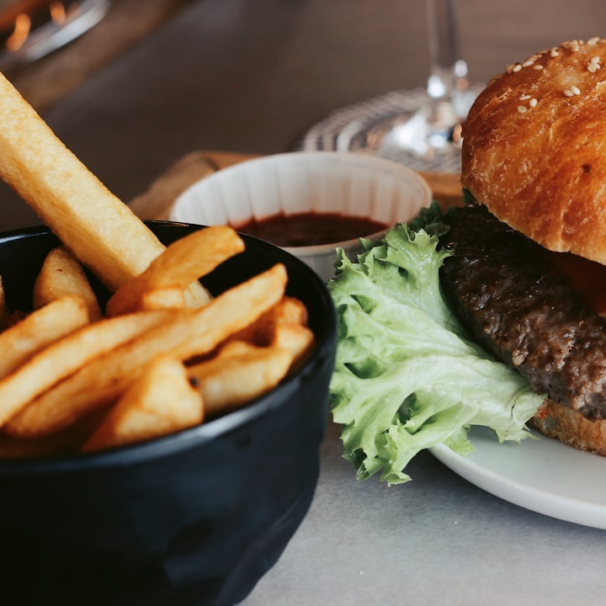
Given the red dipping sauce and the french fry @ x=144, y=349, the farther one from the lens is the red dipping sauce.
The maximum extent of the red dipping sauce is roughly 54mm.
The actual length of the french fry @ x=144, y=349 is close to 68mm.
